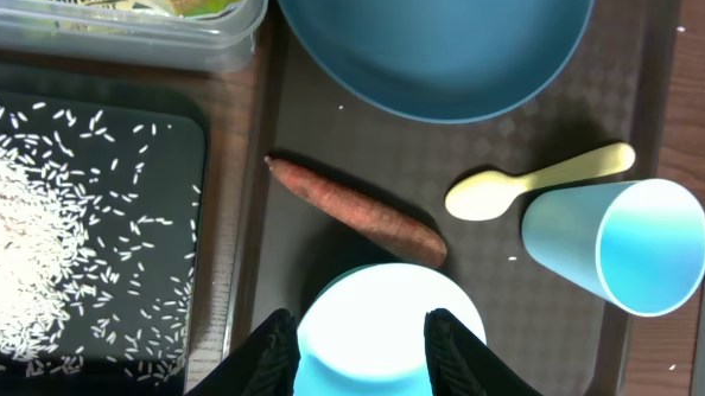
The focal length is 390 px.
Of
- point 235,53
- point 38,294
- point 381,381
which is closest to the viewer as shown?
point 235,53

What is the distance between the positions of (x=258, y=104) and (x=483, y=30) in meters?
0.17

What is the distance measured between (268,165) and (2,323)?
0.18m

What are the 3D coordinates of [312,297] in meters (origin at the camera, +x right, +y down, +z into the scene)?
(-0.027, 0.067, 0.263)

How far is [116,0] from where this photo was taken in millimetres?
216

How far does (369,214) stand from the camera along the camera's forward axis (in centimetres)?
24.4

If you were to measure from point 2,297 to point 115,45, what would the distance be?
6.35 inches

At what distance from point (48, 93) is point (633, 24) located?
415 millimetres

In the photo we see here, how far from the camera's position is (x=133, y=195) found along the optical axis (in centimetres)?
23.7

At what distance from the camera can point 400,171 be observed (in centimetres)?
27.0

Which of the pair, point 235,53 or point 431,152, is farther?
point 431,152

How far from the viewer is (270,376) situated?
7.1 cm

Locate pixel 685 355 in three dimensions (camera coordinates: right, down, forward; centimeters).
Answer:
(28.8, 13.6, 32.8)

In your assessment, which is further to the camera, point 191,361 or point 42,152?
point 191,361

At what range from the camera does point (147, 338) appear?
244mm

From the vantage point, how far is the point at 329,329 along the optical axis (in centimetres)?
26.2

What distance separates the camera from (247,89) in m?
0.25

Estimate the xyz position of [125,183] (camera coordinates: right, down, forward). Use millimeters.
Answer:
(-139, -9, 235)

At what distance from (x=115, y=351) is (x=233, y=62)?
192mm

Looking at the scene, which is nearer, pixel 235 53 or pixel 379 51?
pixel 235 53

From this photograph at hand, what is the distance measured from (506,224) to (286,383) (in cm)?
24.1

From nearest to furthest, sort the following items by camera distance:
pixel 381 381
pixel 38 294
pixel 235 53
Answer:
pixel 235 53
pixel 38 294
pixel 381 381

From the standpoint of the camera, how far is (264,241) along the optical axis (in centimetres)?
25.4
